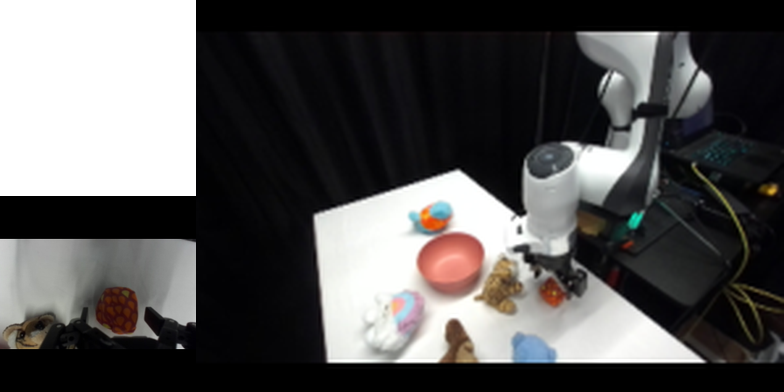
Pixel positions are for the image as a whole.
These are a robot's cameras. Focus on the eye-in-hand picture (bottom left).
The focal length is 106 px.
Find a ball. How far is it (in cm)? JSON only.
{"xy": [117, 309], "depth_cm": 13.9}
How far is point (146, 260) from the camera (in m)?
0.175
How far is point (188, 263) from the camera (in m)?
0.178
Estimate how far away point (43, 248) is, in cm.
16.7
